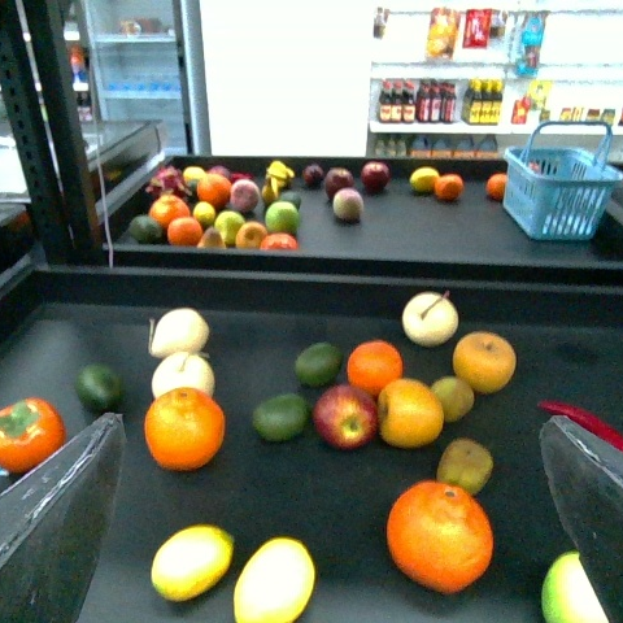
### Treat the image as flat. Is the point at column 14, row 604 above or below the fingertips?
Below.

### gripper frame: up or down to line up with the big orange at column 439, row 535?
Down.

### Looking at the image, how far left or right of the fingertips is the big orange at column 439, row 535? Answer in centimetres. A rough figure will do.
13 centimetres right.

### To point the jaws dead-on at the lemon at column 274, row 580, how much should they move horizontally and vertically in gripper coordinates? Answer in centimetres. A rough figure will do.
2 centimetres left / 36 centimetres down.

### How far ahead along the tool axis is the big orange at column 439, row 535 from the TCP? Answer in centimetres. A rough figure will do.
23 centimetres.

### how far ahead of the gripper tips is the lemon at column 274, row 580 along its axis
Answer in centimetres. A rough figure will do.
20 centimetres.

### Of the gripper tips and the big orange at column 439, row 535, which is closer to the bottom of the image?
The big orange at column 439, row 535.

